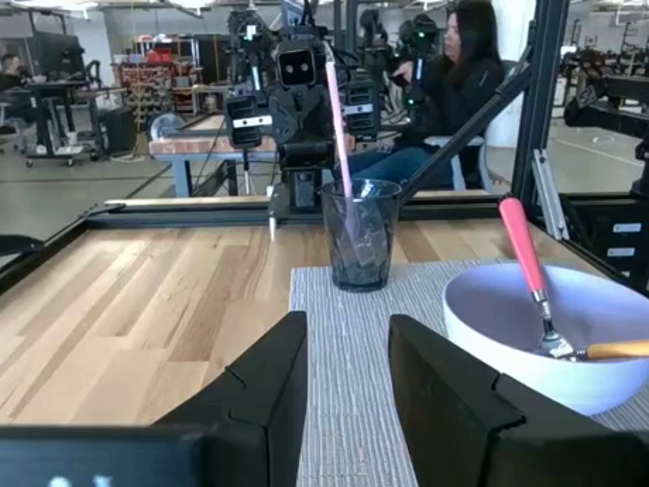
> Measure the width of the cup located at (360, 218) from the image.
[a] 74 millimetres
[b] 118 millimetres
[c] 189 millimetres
[a] 74 millimetres
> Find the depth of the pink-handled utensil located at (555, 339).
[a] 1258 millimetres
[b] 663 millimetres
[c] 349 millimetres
[c] 349 millimetres
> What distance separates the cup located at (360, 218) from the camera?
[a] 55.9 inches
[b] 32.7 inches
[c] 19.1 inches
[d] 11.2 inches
[c] 19.1 inches
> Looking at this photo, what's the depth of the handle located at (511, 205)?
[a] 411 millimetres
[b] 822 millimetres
[a] 411 millimetres
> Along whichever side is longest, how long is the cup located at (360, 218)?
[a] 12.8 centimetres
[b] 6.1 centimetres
[a] 12.8 centimetres
